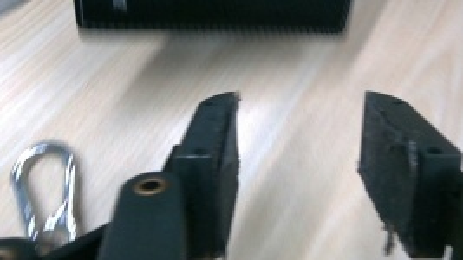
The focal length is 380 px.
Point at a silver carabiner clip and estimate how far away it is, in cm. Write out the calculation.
Pixel: (54, 234)
Opposite edges: (18, 199), (74, 197)
Apparent size = sqrt((74 - 18)**2 + (199 - 197)**2) = 56 px
Physical size ~ 1.9 cm
Depth = focal length * physical size / apparent size = 380 * 1.9 / 56 = 12.9 cm
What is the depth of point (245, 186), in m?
0.142
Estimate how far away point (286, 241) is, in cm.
13.4
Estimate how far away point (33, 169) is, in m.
0.141
